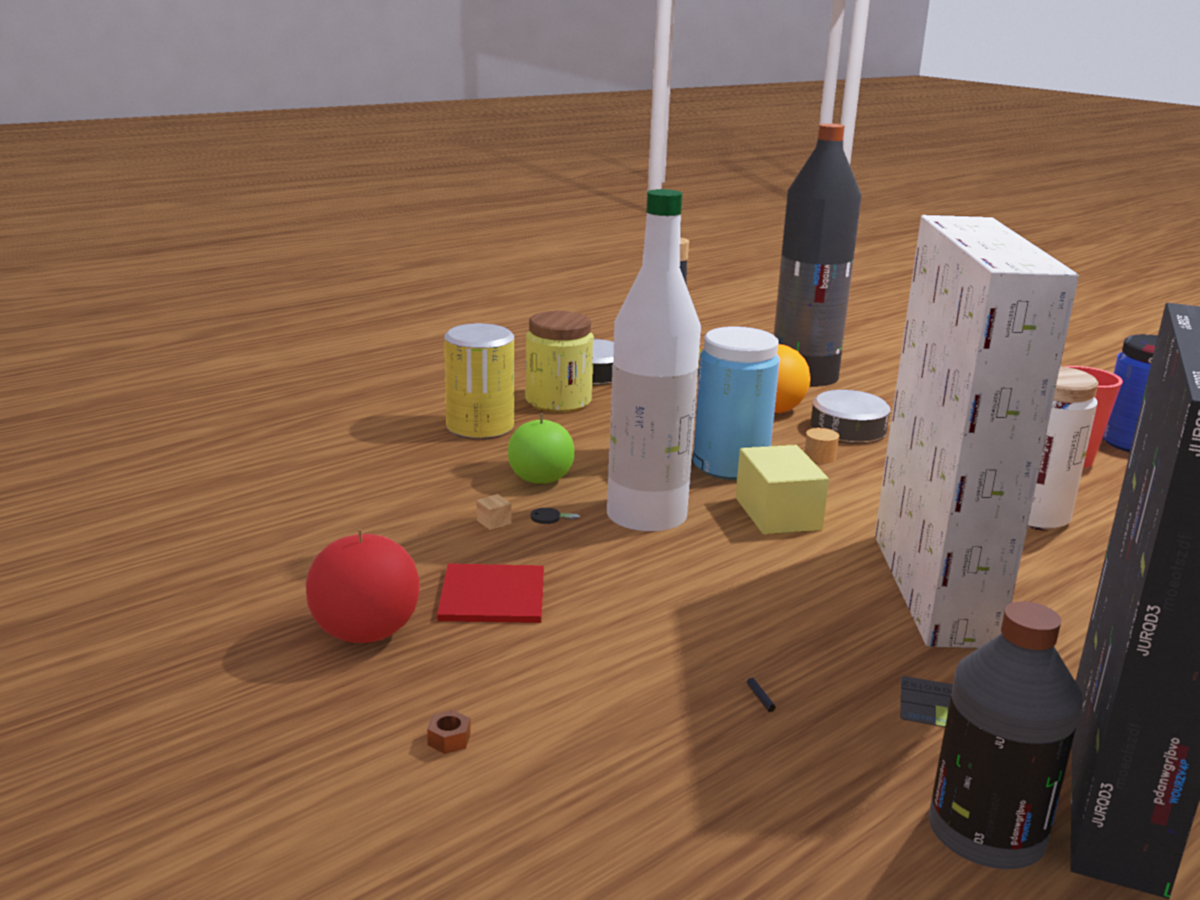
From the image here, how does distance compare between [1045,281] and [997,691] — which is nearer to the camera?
[997,691]

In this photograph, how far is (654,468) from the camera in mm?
1012

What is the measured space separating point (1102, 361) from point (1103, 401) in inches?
16.54

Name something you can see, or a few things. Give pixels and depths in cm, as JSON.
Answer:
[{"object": "cylinder", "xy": [821, 445], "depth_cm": 118.6}]

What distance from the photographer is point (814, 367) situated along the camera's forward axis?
4.602ft

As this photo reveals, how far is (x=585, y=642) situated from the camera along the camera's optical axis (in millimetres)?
864

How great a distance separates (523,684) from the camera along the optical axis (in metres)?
0.811

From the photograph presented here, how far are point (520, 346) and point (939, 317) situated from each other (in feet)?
2.460

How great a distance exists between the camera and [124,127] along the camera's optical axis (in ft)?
10.606

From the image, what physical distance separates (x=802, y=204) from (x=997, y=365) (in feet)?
1.968

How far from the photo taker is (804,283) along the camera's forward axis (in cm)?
136.5

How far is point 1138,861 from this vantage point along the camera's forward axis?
2.098ft

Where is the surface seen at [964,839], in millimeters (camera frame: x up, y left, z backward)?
(-228, -213, -662)

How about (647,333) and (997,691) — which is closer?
(997,691)

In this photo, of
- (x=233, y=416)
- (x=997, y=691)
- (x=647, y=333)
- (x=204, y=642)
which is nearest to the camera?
(x=997, y=691)

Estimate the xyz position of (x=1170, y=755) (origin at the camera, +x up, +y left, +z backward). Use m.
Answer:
(-0.165, -0.308, -0.610)

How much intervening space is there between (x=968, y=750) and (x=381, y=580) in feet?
1.355

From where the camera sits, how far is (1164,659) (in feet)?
1.944
